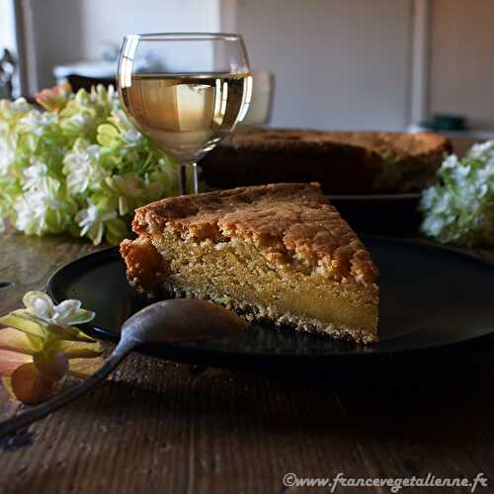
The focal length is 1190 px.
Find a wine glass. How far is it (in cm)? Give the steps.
Position in the image: (185, 92)
Edge pixels: (173, 33), (197, 191)
Span in the image = sqrt((197 - 173)^2 + (191 - 33)^2) = 160 px
Real span: about 8.1 cm
Depth = focal length * real span / span in the image = 1190 * 8.1 / 160 = 60.2 cm
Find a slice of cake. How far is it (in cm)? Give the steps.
Position in the image: (259, 257)
Edge pixels: (132, 227), (377, 288)
Span in the image = sqrt((377 - 132)^2 + (288 - 227)^2) = 252 px
Real span: about 11.0 cm
Depth = focal length * real span / span in the image = 1190 * 11.0 / 252 = 51.9 cm
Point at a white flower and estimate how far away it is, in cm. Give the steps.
Position in the image: (55, 311)
Edge pixels: (23, 301), (92, 318)
Span in the image = sqrt((92 - 23)^2 + (318 - 301)^2) = 71 px
Real span: about 2.9 cm
Depth = focal length * real span / span in the image = 1190 * 2.9 / 71 = 48.6 cm
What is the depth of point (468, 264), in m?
0.579
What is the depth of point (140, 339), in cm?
44.6
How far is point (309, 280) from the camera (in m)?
0.500
